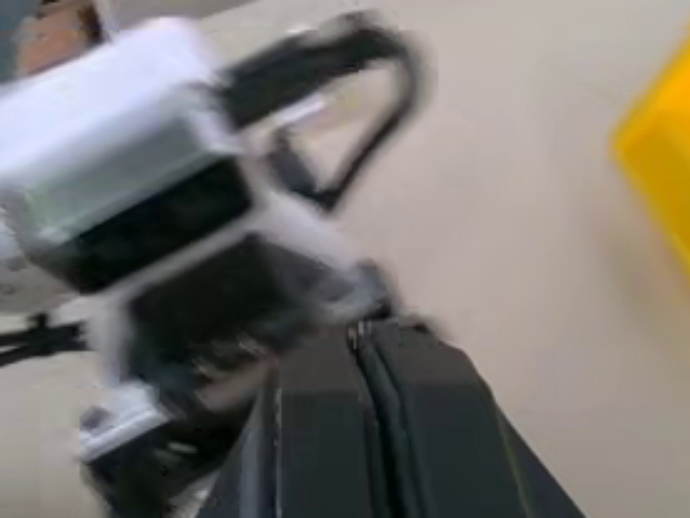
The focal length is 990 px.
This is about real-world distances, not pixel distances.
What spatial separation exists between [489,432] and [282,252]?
14.2 centimetres

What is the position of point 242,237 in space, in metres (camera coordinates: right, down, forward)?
(-0.022, -0.004, 0.212)

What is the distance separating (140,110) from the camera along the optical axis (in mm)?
197

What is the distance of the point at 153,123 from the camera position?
0.647 ft

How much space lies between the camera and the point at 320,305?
21.3cm

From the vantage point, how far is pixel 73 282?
0.701 ft

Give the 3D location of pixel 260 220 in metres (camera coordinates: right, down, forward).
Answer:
(-0.018, -0.008, 0.213)

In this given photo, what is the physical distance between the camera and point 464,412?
0.074m

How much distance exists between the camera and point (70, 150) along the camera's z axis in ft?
0.643

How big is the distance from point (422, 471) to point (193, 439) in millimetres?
153

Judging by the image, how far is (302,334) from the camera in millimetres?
210

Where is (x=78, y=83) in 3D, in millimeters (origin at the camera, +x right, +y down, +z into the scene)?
(-58, -38, 212)

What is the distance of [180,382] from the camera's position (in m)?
0.209

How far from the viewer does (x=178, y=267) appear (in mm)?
211

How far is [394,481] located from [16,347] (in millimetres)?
305
